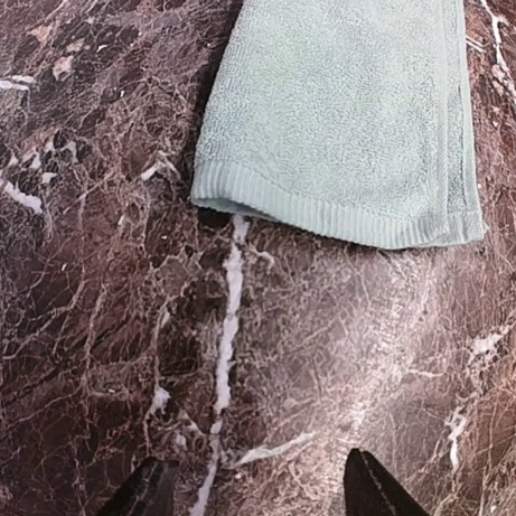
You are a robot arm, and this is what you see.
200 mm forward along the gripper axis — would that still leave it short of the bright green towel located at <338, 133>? no
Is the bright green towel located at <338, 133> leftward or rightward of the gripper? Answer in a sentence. Relative to the end effector, the bright green towel located at <338, 133> falls on the right.
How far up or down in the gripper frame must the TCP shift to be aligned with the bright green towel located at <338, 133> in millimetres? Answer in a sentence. In the gripper frame, the vertical correction needed to align with the bright green towel located at <338, 133> is 77 mm up.
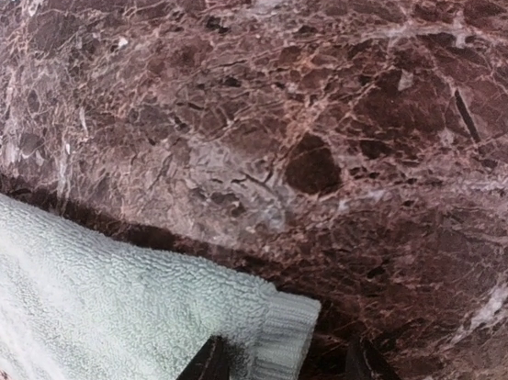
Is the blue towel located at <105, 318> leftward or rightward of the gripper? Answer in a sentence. Relative to the end effector, the blue towel located at <105, 318> falls on the left.
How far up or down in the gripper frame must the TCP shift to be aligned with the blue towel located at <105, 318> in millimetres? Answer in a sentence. In the gripper frame, the vertical correction needed to align with the blue towel located at <105, 318> is 3 mm up.
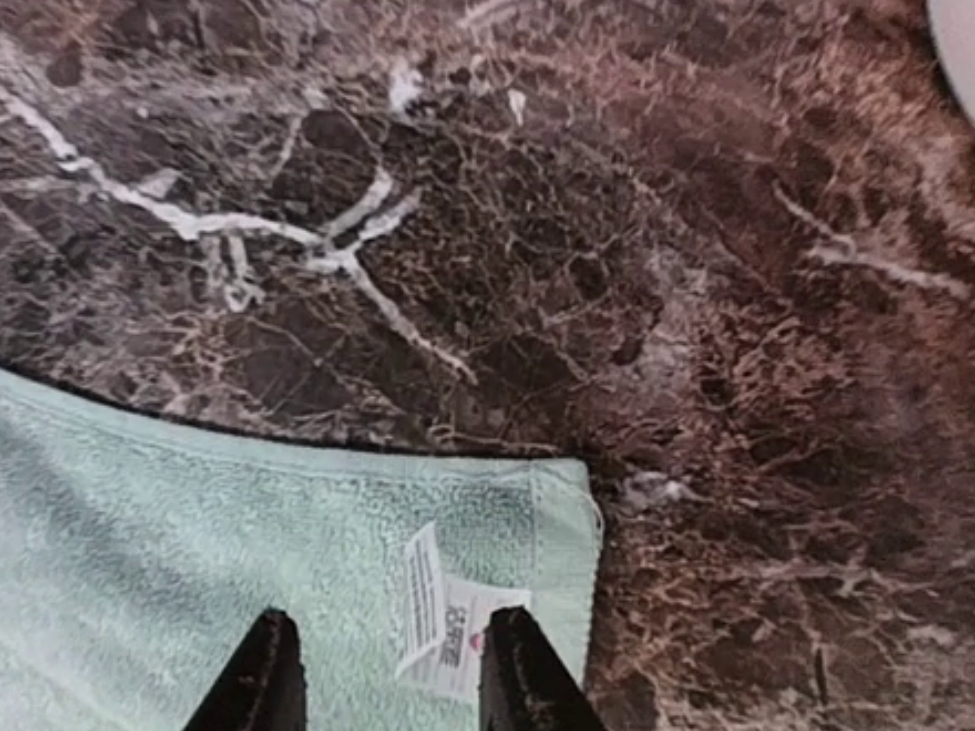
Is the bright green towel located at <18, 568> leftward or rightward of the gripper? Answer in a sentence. Relative to the end effector, the bright green towel located at <18, 568> falls on the left.
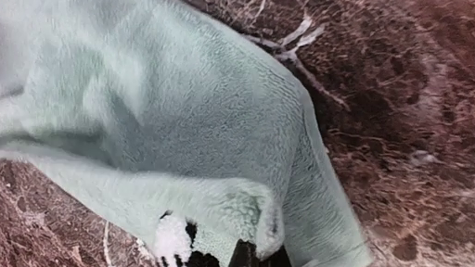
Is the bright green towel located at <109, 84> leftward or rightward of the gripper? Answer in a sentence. Relative to the end effector, the bright green towel located at <109, 84> falls on the left.
